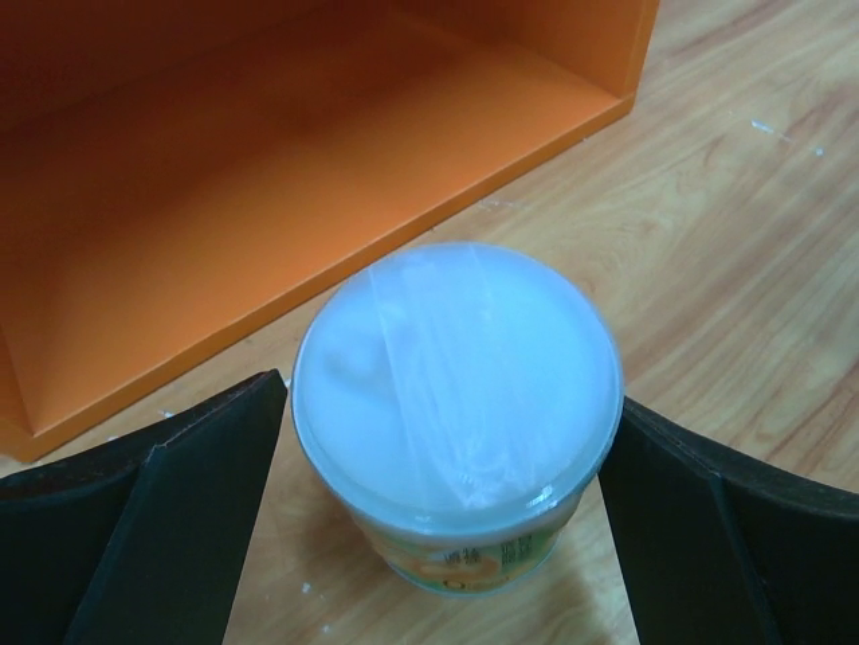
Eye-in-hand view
Q: how far to the translucent white lid at 458,379 from the fingertips
Measure in centimetres. Round it.
A: 4
